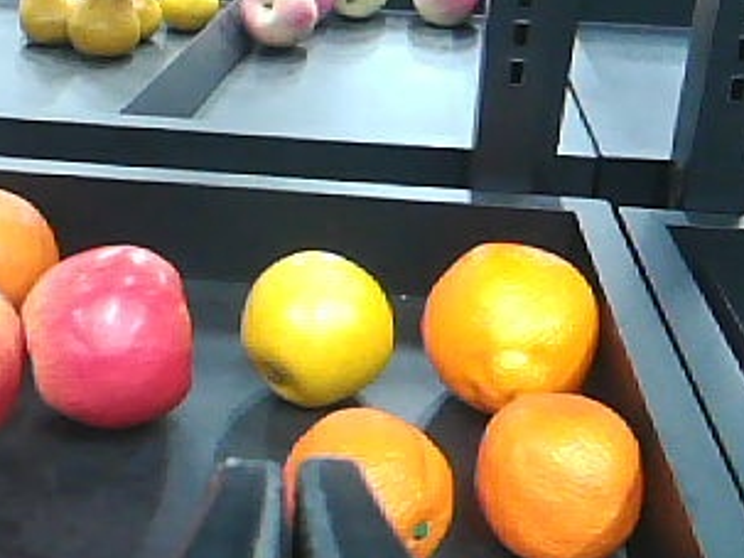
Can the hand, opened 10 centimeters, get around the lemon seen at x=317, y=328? Yep
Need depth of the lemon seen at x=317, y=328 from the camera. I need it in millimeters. 633 millimeters
